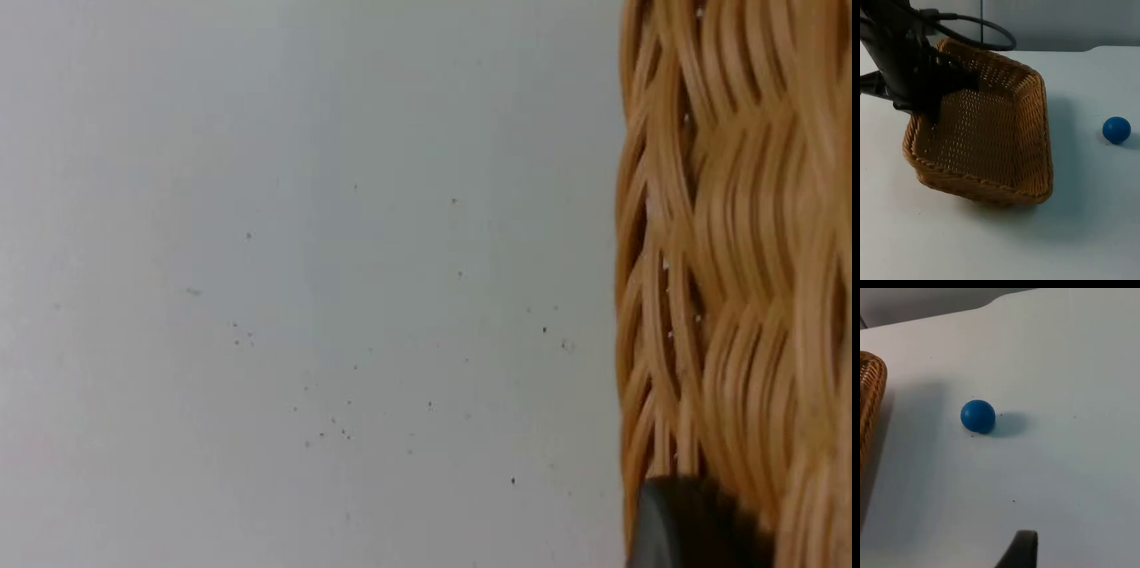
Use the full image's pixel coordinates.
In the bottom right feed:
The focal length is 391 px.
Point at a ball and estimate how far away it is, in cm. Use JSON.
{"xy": [977, 415], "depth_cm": 48.0}
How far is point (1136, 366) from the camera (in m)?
0.554
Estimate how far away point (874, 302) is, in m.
0.712
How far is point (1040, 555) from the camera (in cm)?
40.0
